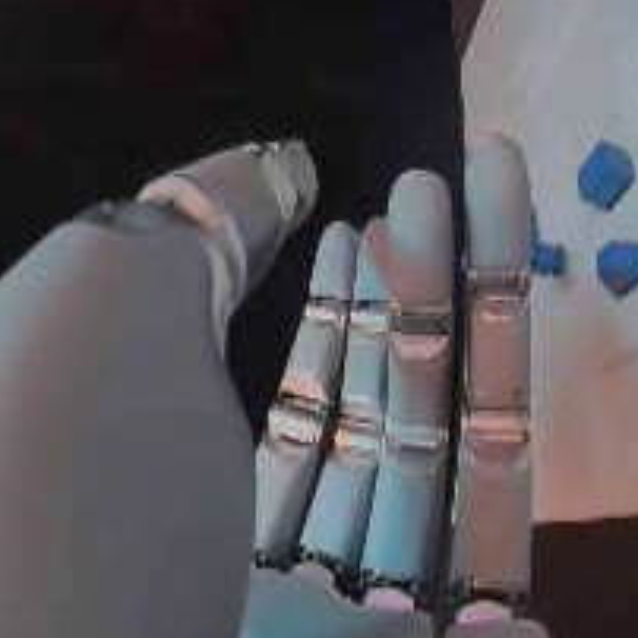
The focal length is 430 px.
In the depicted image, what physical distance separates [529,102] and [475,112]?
12.9 cm

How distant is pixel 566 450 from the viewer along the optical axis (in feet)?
0.643

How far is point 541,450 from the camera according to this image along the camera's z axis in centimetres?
22.0

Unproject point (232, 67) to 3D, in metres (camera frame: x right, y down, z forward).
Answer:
(-0.187, -0.477, 0.924)

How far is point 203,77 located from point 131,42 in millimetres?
241

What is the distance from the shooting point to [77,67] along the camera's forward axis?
0.907 meters

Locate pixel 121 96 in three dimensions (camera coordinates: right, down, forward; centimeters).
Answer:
(-45.7, -43.8, 89.0)

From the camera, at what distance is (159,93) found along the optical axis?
900mm

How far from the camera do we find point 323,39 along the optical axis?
98.6 cm

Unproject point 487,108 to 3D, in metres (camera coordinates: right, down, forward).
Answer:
(0.159, -0.148, 0.363)

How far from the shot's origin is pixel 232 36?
0.967 m

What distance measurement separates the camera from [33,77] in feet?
2.920

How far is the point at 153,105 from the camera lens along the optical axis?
2.887ft

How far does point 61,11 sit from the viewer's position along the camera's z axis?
3.179 feet
